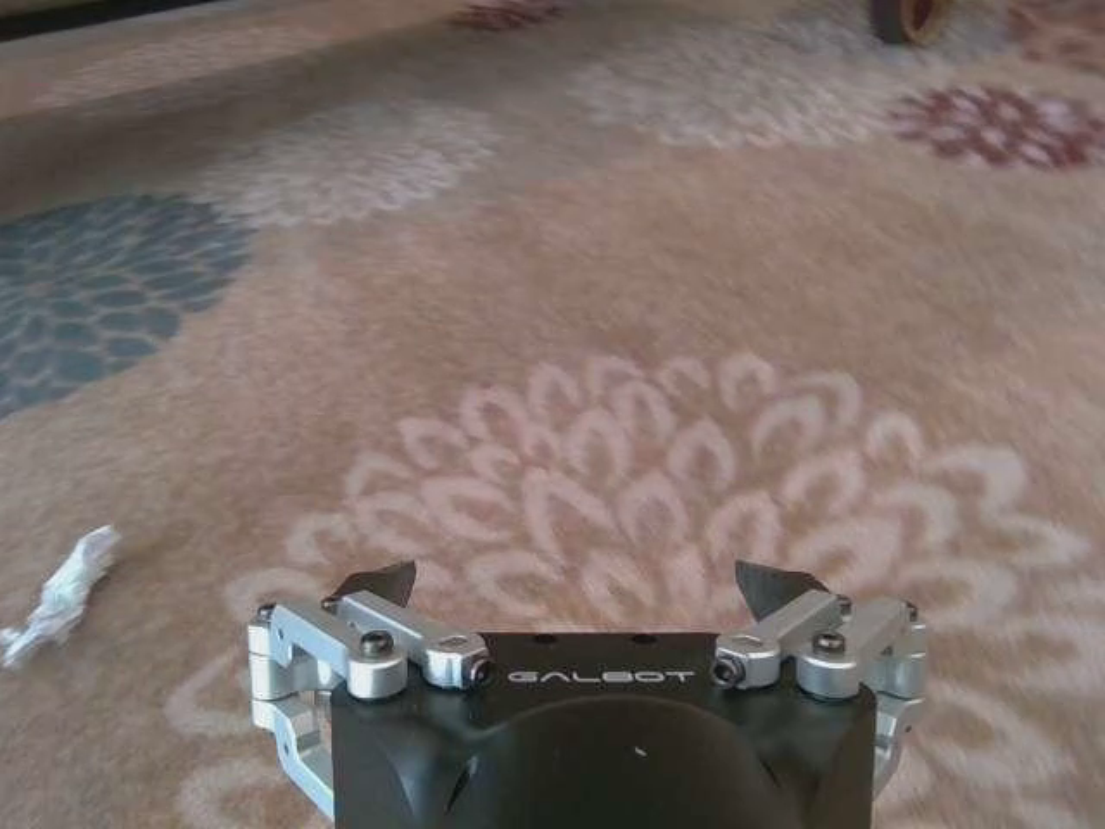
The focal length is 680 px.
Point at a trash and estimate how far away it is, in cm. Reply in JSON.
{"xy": [61, 593], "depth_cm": 34.3}
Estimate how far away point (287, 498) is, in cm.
39.6
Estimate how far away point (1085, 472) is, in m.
0.358
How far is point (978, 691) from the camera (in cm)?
28.2
